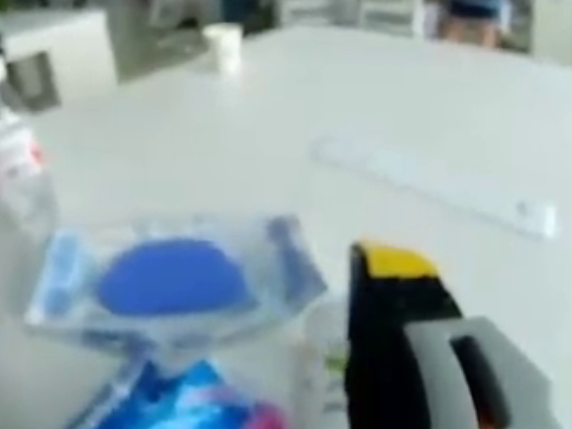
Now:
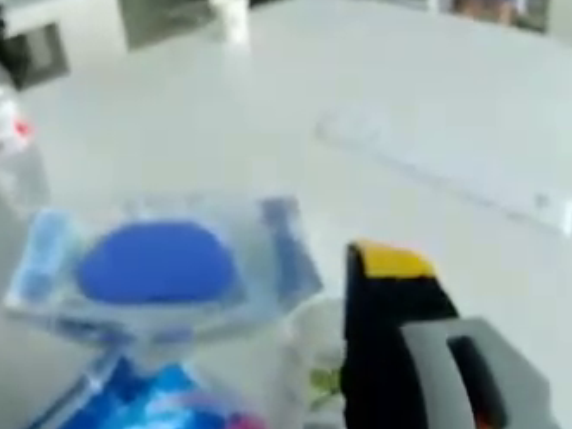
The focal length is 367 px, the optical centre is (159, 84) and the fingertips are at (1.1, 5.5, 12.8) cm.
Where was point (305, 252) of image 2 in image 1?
[309, 262]
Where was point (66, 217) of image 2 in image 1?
[80, 238]
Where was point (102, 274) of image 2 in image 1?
[121, 289]
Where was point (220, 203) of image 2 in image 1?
[226, 223]
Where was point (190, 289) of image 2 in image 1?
[204, 300]
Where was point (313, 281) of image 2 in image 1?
[319, 286]
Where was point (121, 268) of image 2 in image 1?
[138, 284]
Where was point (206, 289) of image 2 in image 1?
[218, 299]
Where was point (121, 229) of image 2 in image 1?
[135, 249]
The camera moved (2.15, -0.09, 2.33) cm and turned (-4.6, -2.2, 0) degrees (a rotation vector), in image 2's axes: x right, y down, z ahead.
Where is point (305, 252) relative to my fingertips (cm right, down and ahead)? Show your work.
In image 1: (309, 262)
Lens distortion: too large to triangulate
Estimated depth ≈ 20.4 cm
Right of the camera ≈ 9.3 cm
Down from the camera ≈ 10.7 cm
From the fingertips = (right, down, depth) − fingertips = (9.3, 10.7, 20.4) − (1.1, 5.5, 12.8) = (8.2, 5.2, 7.6) cm
Would closing now pinch that exact spot? no
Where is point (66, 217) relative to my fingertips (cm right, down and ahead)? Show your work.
In image 1: (80, 238)
Lens distortion: noticeable, but triangulation still works here
Corrected for the turn = (80, 238) rotated by (4.6, 2.2, 0) degrees = (97, 203)
Parallax in x = 97 − 66 = 31 px
Pixels from centre = 97 − 159 = -62 px
Depth = (focal length × move right − pixels from centre × move ahead) / parallax = (367 × 2.15 − (-62) × 2.33) / 31 = (789.05 − (-144.46)) / 31 = 933.51 / 31 = 30.1 cm
Right of the camera ≈ -8.1 cm
Down from the camera ≈ 11.6 cm
From the fingertips = (right, down, depth) − fingertips = (-8.1, 11.6, 30.1) − (1.1, 5.5, 12.8) = (-9.2, 6.1, 17.3) cm
Would closing now pinch that exact spot? no
